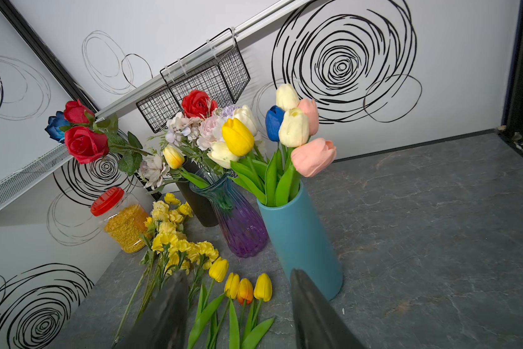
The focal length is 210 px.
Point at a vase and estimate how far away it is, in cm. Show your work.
Pixel: (300, 241)
Endpoints: (277, 257), (326, 235)
Span in pixels = √((326 − 277)² + (257 − 235)²) = 54 px
Actual span ≈ 8.4 cm
Depth = focal length × actual span / span in pixels = 210 × 8.4 / 54 = 32.7 cm
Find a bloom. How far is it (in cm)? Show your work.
Pixel: (293, 132)
Endpoints: (280, 127), (308, 127)
Span in pixels = 308 − 280 = 28 px
Actual span ≈ 3.1 cm
Depth = focal length × actual span / span in pixels = 210 × 3.1 / 28 = 23.2 cm
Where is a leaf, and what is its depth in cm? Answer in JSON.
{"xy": [262, 330], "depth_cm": 36.7}
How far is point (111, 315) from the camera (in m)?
0.569
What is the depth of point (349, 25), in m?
0.478
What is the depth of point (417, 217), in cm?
40.8
